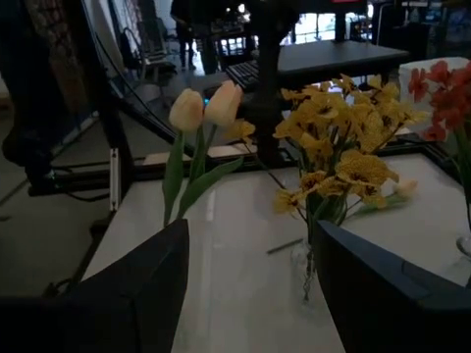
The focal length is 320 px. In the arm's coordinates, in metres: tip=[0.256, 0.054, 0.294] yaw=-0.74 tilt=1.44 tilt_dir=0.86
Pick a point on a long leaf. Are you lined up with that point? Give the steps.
Long leaf: at (206, 180)
Going straight down, the gripper lands: below the picture
Error right in the picture ≈ -0.043 m
Error up in the picture ≈ 0.197 m
Picture right, in the arm's axes = (cos(yaw), sin(yaw)) = (cos(-0.74), sin(-0.74)) = (0.738, -0.674)
Picture up, in the arm's axes = (-sin(yaw), cos(yaw)) = (0.674, 0.738)
Move = error right × picture right + error up × picture up = -0.043 × (0.738, -0.674) + 0.197 × (0.674, 0.738) = (0.101, 0.174) m
Goal = tip + move = (0.256, 0.054) + (0.101, 0.174) = (0.357, 0.228) m
Distance to move = √(0.101² + 0.174²) = 0.201 m
Lined up (within 0.02 m)? 0.201 ≥ 0.02, so no
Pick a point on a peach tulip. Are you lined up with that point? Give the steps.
Peach tulip: at (222, 108)
Going straight down, the gripper lands: below the picture
Error right in the picture ≈ -0.016 m
Error up in the picture ≈ 0.214 m
Picture right, in the arm's axes = (cos(yaw), sin(yaw)) = (cos(-0.74), sin(-0.74)) = (0.738, -0.674)
Picture up, in the arm's axes = (-sin(yaw), cos(yaw)) = (0.674, 0.738)
Move = error right × picture right + error up × picture up = -0.016 × (0.738, -0.674) + 0.214 × (0.674, 0.738) = (0.132, 0.169) m
Goal = tip + move = (0.256, 0.054) + (0.132, 0.169) = (0.388, 0.223) m
Distance to move = √(0.132² + 0.169²) = 0.214 m
Lined up (within 0.02 m)? 0.214 ≥ 0.02, so no
